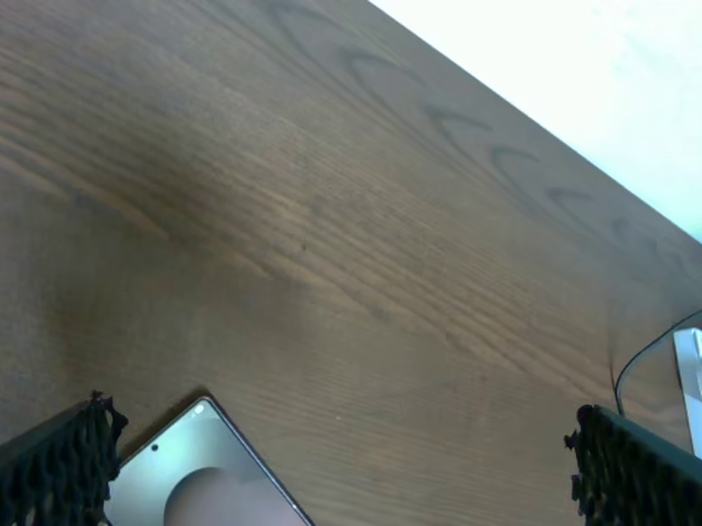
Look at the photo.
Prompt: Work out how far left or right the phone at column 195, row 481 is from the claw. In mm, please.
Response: 93 mm to the left

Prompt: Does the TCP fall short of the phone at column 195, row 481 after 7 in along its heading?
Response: No

